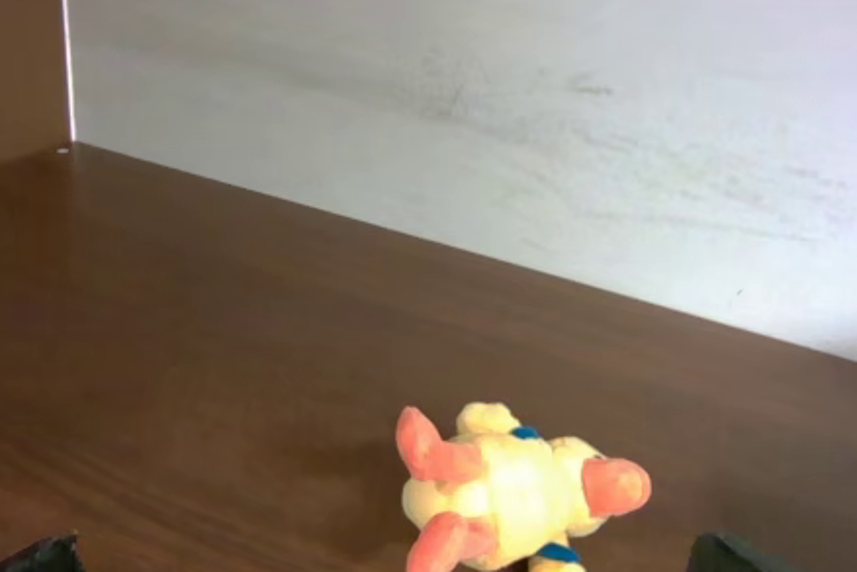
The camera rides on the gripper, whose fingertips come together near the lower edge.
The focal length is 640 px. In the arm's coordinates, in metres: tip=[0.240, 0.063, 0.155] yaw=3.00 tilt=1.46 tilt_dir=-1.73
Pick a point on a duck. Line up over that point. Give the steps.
Duck: at (505, 504)
Spot straight below the gripper: below the image
Gap right in the image ≈ 0.073 m
Gap up in the image ≈ 0.139 m
Image right, in the arm's axes = (cos(yaw), sin(yaw)) = (cos(3.00), sin(3.00)) = (-0.990, 0.141)
Image up, in the arm's axes = (-sin(yaw), cos(yaw)) = (-0.141, -0.990)
Move = gap right × image right + gap up × image up = 0.073 × (-0.990, 0.141) + 0.139 × (-0.141, -0.990) = (-0.092, -0.127) m
Goal = tip + move = (0.240, 0.063) + (-0.092, -0.127) = (0.148, -0.064) m
Distance to move = √((-0.092)² + (-0.127)²) = 0.157 m
Lined up already (within 0.02 m)? 0.157 ≥ 0.02, so no
